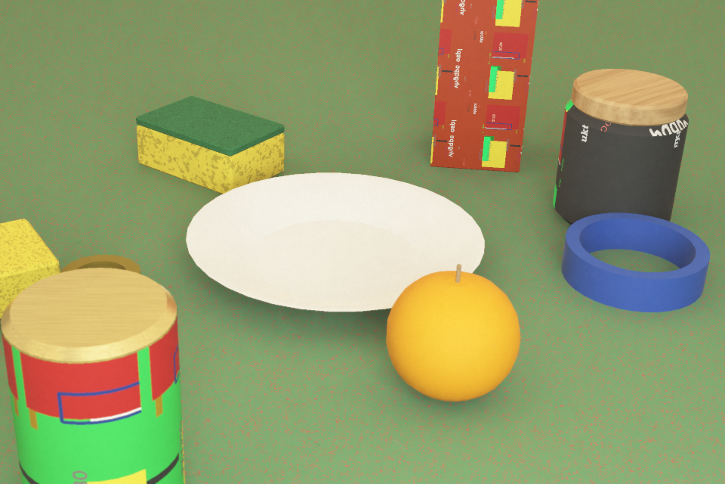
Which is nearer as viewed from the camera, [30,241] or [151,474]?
[151,474]

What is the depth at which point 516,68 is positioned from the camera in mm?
850

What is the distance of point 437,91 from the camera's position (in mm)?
864

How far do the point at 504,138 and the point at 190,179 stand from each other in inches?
9.76

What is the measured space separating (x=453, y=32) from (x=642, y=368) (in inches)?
12.45

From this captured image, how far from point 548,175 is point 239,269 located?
295 mm

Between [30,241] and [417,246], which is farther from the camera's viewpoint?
[417,246]

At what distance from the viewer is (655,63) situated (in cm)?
115.1

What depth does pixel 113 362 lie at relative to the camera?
0.452 m

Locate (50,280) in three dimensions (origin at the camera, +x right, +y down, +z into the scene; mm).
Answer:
(-139, 17, 495)

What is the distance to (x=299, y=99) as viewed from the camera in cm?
101.8

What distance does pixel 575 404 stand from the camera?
0.615 metres

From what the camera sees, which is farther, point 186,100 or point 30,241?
point 186,100

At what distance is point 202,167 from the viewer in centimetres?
83.4

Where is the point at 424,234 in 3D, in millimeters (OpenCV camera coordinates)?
(43, -5, 770)

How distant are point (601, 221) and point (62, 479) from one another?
42.8cm

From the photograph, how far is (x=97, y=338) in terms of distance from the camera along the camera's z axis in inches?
17.93
